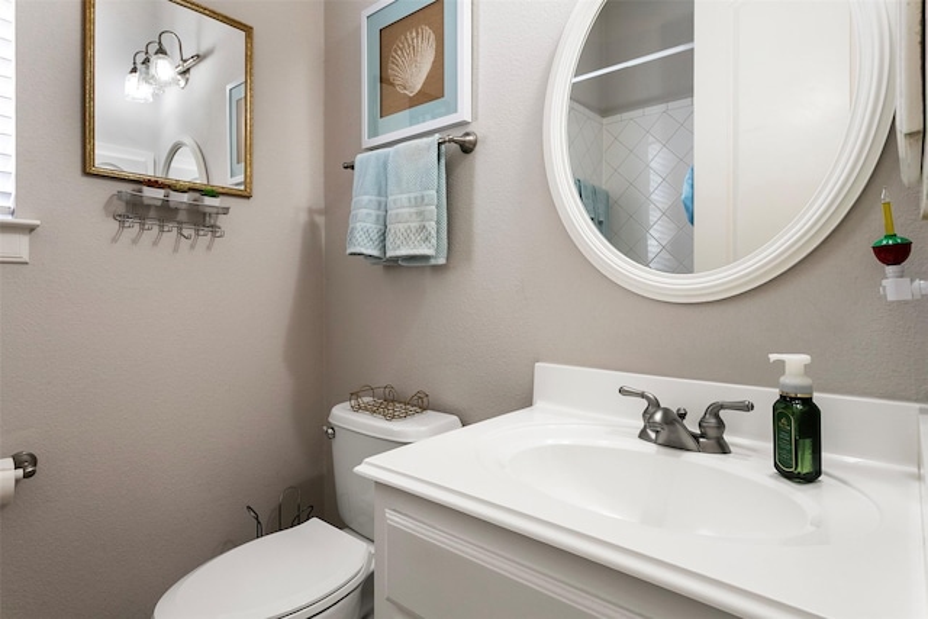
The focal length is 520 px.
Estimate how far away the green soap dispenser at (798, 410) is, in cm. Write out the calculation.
Endpoints: (794, 353), (799, 483)
Actual size ~ 18.8 cm
Size in pixels = sqrt((799 - 794)**2 + (483 - 353)**2) = 130 px
Distance = focal length * actual size / size in pixels = 520 * 18.8 / 130 = 75.2 cm
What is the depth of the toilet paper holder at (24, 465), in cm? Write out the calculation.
Endpoints: (24, 451), (24, 478)
Actual size ~ 6.3 cm
Size in pixels = 478 - 451 = 27 px
Distance = focal length * actual size / size in pixels = 520 * 6.3 / 27 = 121.3 cm
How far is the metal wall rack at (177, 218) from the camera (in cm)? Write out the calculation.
Endpoints: (112, 213), (223, 229)
Actual size ~ 31.5 cm
Size in pixels = sqrt((223 - 112)**2 + (229 - 213)**2) = 112 px
Distance = focal length * actual size / size in pixels = 520 * 31.5 / 112 = 146.2 cm
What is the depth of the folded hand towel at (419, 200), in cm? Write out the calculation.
Endpoints: (416, 140), (415, 264)
Actual size ~ 33.0 cm
Size in pixels = sqrt((416 - 415)**2 + (264 - 140)**2) = 124 px
Distance = focal length * actual size / size in pixels = 520 * 33.0 / 124 = 138.4 cm
